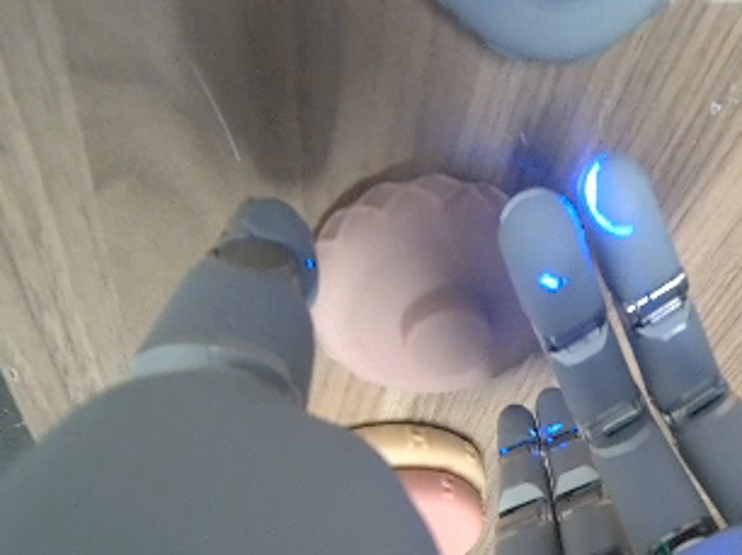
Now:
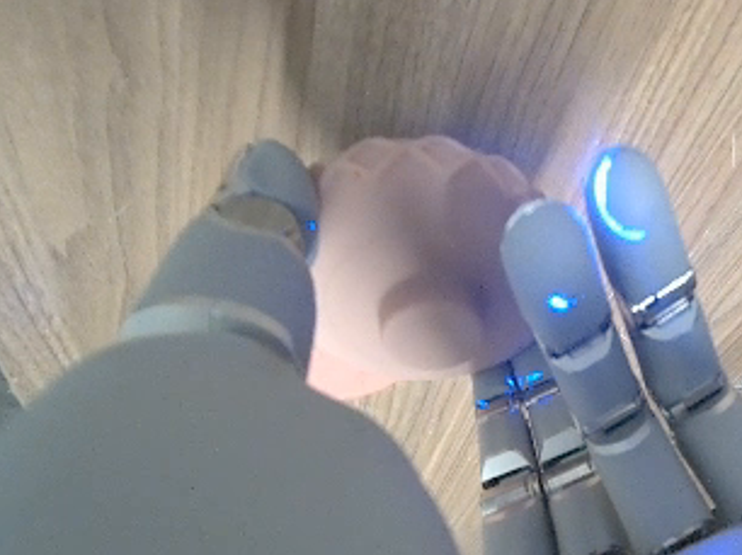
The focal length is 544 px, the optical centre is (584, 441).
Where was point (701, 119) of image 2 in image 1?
out of view
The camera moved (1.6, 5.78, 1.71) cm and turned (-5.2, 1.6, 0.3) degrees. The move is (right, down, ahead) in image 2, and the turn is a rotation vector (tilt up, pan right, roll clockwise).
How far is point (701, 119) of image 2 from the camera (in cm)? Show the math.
Match in image 1: out of view, so can't triangulate
Depth ≈ 23.0 cm
